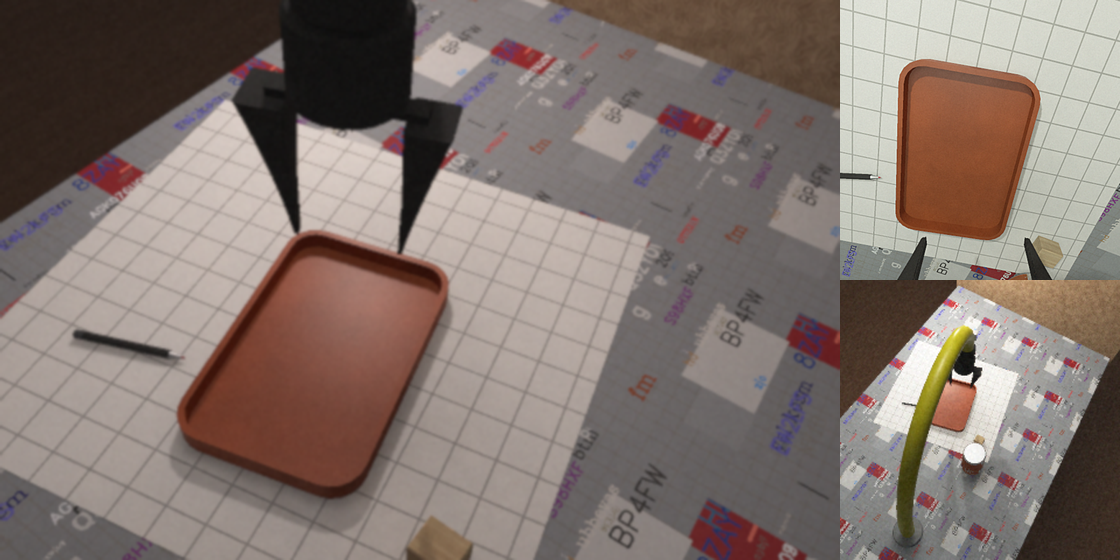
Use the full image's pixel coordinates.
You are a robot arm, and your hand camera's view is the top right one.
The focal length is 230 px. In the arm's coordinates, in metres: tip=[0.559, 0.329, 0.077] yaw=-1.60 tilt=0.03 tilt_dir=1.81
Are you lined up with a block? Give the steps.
Block: at (1048, 251)
Where the gripper would land: (979, 155)
Error right in the picture: about 0.089 m
Error up in the picture: about -0.123 m
Picture right, in the arm's axes = (cos(yaw), sin(yaw)) = (cos(-1.60), sin(-1.60)) = (-0.029, -1.000)
Picture up, in the arm's axes = (-sin(yaw), cos(yaw)) = (1.000, -0.029)
Move = error right * picture right + error up * picture up = 0.089 * (-0.029, -1.000) + (-0.123) * (1.000, -0.029) = (-0.126, -0.085) m
Goal = tip + move = (0.559, 0.329) + (-0.126, -0.085) = (0.433, 0.244) m
Distance to move = sqrt((-0.126)^2 + (-0.085)^2) = 0.152 m
Lined up (within 0.02 m)? 0.152 >= 0.02, so no
